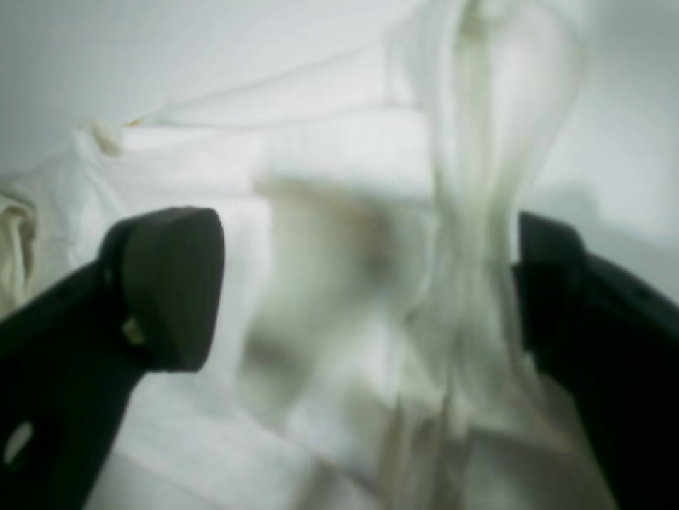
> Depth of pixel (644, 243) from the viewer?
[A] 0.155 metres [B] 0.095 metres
B
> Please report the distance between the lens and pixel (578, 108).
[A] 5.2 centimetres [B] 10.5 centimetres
B
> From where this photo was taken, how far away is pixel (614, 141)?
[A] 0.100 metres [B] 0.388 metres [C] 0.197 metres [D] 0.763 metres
A
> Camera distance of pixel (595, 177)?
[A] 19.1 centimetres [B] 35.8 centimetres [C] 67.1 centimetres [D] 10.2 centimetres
D
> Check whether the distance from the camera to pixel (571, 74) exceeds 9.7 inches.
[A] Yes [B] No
B
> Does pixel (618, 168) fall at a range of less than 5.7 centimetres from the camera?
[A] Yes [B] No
B
